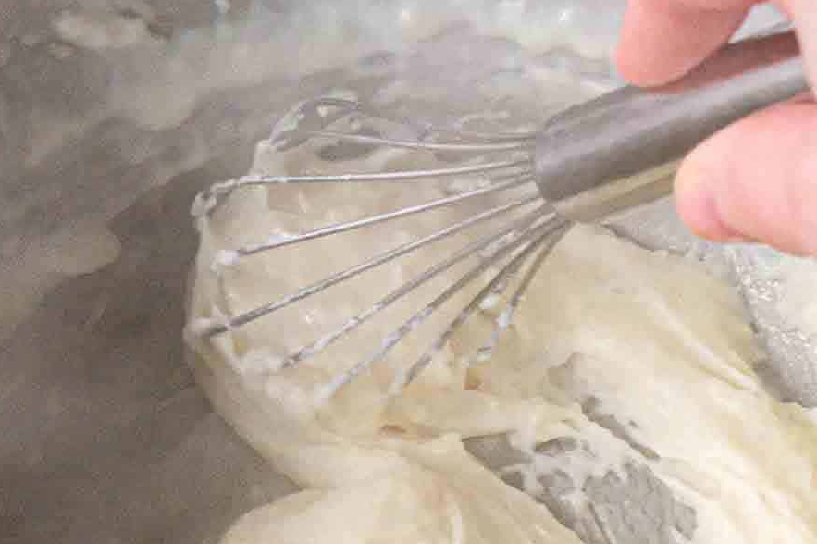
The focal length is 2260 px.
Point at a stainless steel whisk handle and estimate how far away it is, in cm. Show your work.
Location: (657, 128)
Edges: (540, 191), (797, 51)
Size in pixels = sqrt((797 - 540)**2 + (191 - 51)**2) = 293 px
Real size ~ 5.9 cm
Depth = focal length * real size / size in pixels = 2260 * 5.9 / 293 = 45.5 cm
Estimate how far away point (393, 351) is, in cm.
63.5
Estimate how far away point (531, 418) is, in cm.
64.9
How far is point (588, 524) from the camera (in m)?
0.64
